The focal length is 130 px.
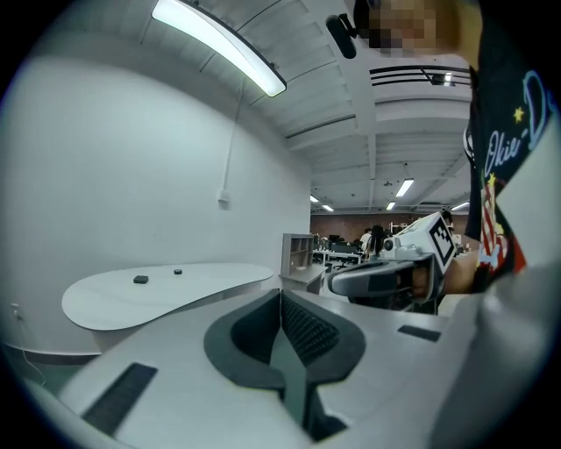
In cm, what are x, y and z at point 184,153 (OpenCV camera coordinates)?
(-75.4, -56.7, 82.7)

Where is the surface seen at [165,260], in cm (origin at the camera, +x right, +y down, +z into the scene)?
(-82.3, 25.9, 74.9)

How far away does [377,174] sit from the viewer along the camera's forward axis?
2703mm

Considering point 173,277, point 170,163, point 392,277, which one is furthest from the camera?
point 170,163

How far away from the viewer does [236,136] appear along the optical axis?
1203 millimetres

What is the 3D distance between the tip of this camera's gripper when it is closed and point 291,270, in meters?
1.926

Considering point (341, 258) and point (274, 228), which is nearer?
point (274, 228)

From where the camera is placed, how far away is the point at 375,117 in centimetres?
106.1

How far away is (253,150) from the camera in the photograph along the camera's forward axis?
141.7 cm

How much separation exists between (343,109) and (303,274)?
2.367 metres

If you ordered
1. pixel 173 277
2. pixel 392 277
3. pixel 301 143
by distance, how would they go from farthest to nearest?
pixel 301 143, pixel 173 277, pixel 392 277

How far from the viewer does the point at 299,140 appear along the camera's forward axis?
6.056ft

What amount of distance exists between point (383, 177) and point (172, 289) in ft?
13.605

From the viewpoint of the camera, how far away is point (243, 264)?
1.105 meters

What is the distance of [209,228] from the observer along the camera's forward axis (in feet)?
3.415

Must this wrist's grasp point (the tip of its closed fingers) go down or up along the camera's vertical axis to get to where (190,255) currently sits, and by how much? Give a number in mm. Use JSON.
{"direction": "down", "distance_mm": 190}

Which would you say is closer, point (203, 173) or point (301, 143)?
point (203, 173)

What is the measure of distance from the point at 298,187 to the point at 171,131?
1955 mm

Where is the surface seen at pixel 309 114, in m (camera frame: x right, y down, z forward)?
(0.394, -1.475, 1.432)

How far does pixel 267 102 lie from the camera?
50.45 inches

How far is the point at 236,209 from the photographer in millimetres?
1263

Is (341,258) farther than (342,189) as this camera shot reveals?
Yes

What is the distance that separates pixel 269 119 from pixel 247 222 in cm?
150.6

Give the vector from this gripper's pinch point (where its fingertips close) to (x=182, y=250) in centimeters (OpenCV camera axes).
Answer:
(-75.0, 14.1, 75.0)

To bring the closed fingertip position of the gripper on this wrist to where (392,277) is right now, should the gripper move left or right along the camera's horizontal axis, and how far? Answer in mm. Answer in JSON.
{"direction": "right", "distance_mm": 120}

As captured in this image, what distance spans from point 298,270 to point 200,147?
6.913 ft

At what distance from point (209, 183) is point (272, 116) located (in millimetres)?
1342
